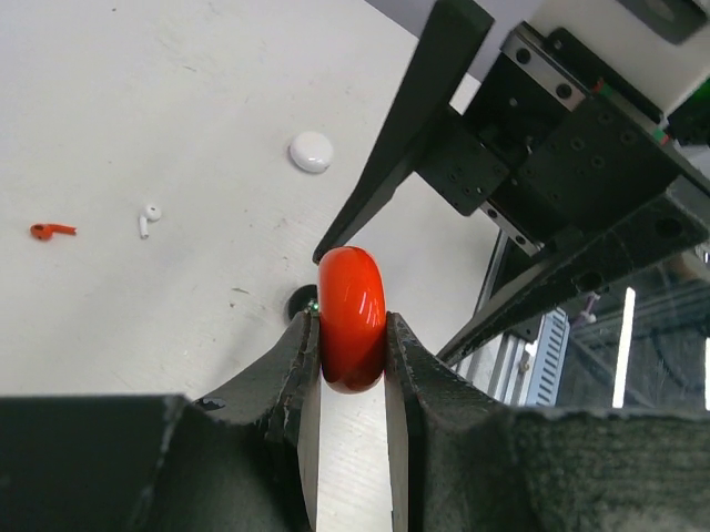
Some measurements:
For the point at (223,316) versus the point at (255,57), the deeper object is the point at (255,57).
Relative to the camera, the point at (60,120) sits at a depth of 405 millimeters.
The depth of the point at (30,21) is 430 millimeters.
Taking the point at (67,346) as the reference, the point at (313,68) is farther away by 208 millimeters.
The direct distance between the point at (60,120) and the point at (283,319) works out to 282 millimeters.
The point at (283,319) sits 413 millimeters from the camera.
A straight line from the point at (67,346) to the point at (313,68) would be 417 millimeters long.
